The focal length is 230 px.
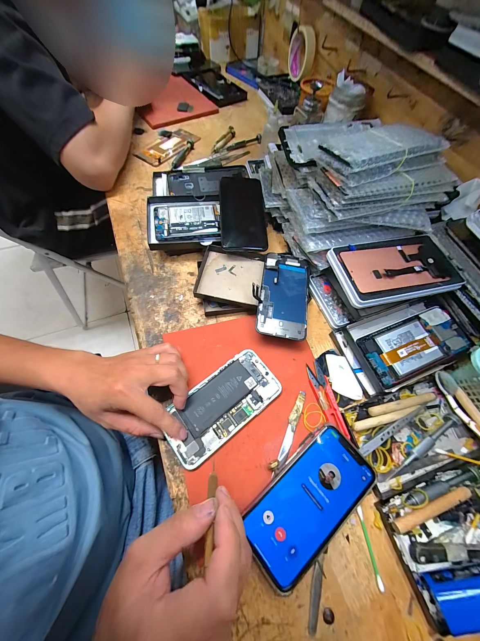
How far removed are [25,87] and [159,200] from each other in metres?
0.205

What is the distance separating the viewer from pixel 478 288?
325 mm

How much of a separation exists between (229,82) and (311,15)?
8.62 inches

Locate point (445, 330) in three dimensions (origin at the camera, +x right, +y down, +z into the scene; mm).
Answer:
(299, 15, 332)

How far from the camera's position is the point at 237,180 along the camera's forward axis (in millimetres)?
407

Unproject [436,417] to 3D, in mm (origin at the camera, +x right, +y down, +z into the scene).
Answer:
(263, 130, 306)

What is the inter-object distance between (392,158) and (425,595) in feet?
1.510

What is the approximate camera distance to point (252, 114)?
592 mm

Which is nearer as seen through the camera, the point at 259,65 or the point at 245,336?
the point at 245,336

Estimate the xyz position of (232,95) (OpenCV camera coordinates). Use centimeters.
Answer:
(-2.0, -58.2, 59.2)

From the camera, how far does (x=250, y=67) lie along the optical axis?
63.8 cm

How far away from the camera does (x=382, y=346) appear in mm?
318

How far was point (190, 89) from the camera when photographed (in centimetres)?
59.6

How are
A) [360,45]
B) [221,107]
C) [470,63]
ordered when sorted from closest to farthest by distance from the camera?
1. [470,63]
2. [360,45]
3. [221,107]

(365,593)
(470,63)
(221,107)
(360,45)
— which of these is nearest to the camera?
(365,593)

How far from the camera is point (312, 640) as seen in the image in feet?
0.700

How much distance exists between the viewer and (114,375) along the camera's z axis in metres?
0.251

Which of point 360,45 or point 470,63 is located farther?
point 360,45

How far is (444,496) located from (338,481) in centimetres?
12.6

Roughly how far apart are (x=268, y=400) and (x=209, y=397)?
0.076 m

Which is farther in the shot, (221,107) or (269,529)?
(221,107)

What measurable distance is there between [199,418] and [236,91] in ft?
2.522

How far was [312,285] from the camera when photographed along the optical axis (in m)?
0.369
